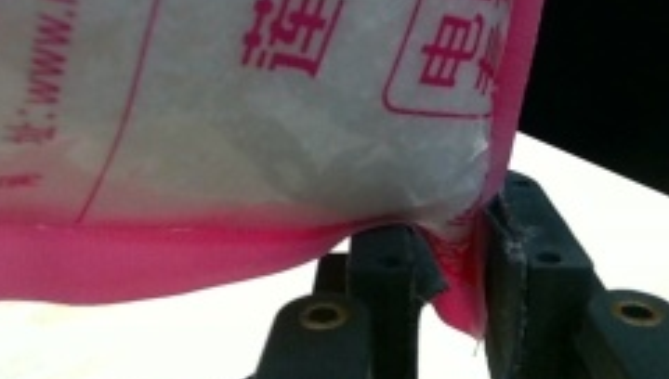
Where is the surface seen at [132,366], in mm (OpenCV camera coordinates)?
(-60, 53, 188)

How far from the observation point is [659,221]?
279 millimetres

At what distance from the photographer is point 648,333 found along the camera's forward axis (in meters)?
0.063

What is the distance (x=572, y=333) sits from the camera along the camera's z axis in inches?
2.90

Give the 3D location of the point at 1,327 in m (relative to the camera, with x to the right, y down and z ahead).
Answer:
(-0.102, 0.043, 0.198)

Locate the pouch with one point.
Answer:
[151, 51]

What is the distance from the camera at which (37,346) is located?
0.631 ft

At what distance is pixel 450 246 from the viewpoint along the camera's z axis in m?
0.090

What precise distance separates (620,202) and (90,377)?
244 mm

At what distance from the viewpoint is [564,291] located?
0.235 feet

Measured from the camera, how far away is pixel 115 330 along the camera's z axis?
200mm

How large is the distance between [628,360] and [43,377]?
0.563 ft

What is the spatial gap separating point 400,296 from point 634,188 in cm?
27.5

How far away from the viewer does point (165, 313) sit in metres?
0.207
